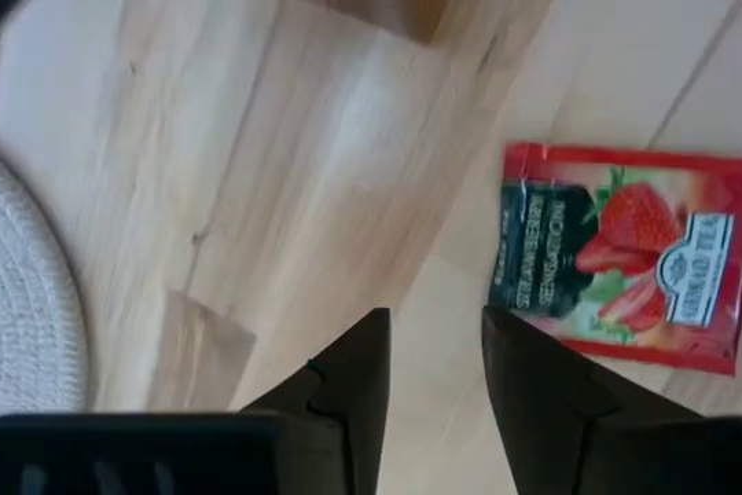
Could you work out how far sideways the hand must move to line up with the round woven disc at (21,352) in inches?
Left: 6.6 in
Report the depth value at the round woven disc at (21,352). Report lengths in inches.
7.3 in
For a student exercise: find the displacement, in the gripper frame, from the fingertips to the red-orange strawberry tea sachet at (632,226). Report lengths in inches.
Right: 2.3 in, up: 0.7 in and forward: 1.1 in
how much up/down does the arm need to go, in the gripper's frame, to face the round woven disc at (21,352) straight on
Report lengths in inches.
Down: 1.9 in
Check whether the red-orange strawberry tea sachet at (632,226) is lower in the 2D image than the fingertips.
No
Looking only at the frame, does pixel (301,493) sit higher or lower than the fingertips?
Lower
